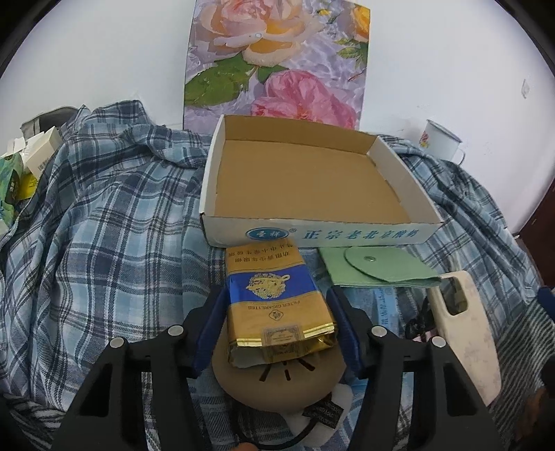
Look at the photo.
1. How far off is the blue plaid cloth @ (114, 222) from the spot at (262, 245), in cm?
14.7
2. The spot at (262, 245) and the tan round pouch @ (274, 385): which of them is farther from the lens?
spot at (262, 245)
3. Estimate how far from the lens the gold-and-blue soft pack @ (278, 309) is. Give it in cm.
10.4
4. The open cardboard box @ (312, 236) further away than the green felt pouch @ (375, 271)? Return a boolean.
true
